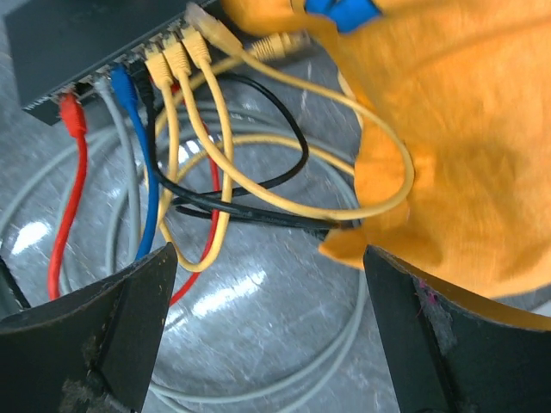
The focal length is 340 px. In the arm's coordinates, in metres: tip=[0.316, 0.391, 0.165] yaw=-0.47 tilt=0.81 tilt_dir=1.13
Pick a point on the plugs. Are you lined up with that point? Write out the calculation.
Plugs: at (176, 58)
Going straight down, the gripper lands at: (277, 220)
Gap right in the picture ≈ -0.068 m
Gap up in the picture ≈ 0.120 m
Picture right, in the arm's axes = (cos(yaw), sin(yaw)) = (cos(-0.47), sin(-0.47)) = (0.892, -0.453)
Picture up, in the arm's axes = (-sin(yaw), cos(yaw)) = (0.453, 0.892)
Move = gap right × picture right + gap up × picture up = -0.068 × (0.892, -0.453) + 0.120 × (0.453, 0.892) = (-0.006, 0.138) m
Goal = tip + move = (0.316, 0.391) + (-0.006, 0.138) = (0.310, 0.529) m
Distance to move = √((-0.006)² + 0.138²) = 0.138 m
Lined up (within 0.02 m)? 0.138 ≥ 0.02, so no
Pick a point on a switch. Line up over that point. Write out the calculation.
Switch: at (78, 39)
Going straight down, the gripper lands at: (277, 220)
Gap right in the picture ≈ -0.140 m
Gap up in the picture ≈ 0.137 m
Picture right, in the arm's axes = (cos(yaw), sin(yaw)) = (cos(-0.47), sin(-0.47)) = (0.892, -0.453)
Picture up, in the arm's axes = (-sin(yaw), cos(yaw)) = (0.453, 0.892)
Move = gap right × picture right + gap up × picture up = -0.140 × (0.892, -0.453) + 0.137 × (0.453, 0.892) = (-0.063, 0.186) m
Goal = tip + move = (0.316, 0.391) + (-0.063, 0.186) = (0.253, 0.577) m
Distance to move = √((-0.063)² + 0.186²) = 0.196 m
Lined up already (within 0.02 m)? 0.196 ≥ 0.02, so no
